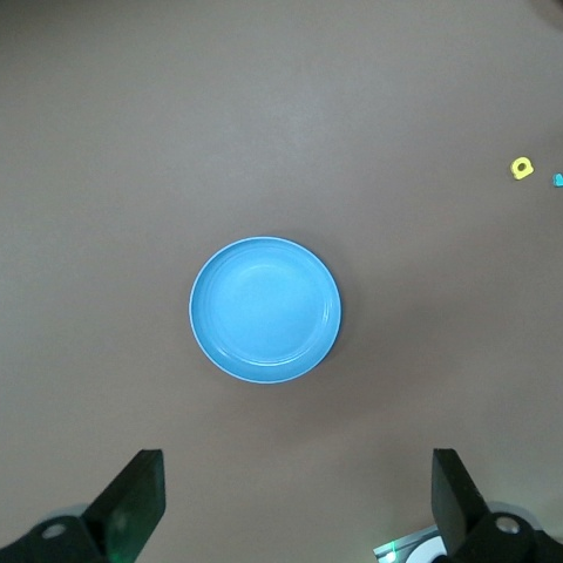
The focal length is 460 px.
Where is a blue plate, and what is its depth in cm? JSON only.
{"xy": [263, 298], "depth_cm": 61.0}
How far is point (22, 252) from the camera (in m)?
0.594
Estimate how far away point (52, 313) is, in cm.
61.1
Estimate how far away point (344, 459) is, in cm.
66.5
